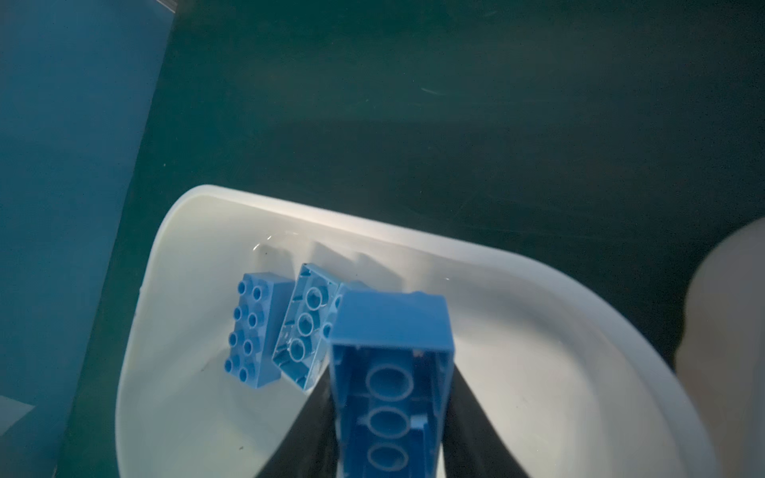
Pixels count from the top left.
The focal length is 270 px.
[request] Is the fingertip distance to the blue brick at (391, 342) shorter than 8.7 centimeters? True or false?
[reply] true
